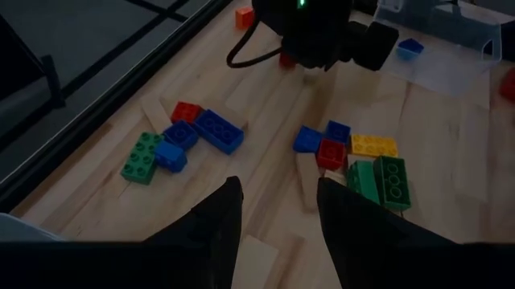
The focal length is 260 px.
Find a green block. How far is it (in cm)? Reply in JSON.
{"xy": [389, 165], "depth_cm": 32.4}
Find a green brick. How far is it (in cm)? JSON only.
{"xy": [360, 180], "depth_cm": 30.0}
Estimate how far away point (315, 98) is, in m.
0.42
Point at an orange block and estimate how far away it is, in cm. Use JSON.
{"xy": [244, 19], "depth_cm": 48.9}
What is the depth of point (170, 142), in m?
0.33
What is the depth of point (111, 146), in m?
0.35
